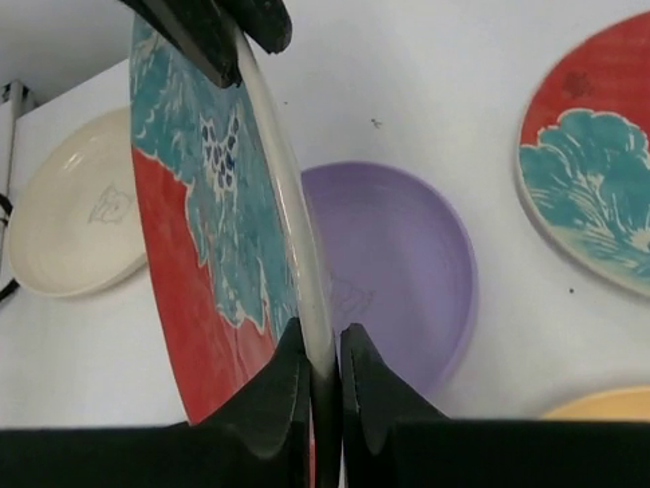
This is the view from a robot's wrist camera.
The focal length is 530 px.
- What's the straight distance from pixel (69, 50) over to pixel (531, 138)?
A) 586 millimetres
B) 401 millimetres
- A)
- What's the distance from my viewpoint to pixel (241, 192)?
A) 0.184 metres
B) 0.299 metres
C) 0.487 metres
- A)
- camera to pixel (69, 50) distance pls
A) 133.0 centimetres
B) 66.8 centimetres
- B)
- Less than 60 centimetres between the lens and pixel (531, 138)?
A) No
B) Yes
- B)
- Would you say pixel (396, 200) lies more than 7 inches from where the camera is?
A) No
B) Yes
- B)
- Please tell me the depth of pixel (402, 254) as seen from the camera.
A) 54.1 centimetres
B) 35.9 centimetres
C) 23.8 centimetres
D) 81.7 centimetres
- B)
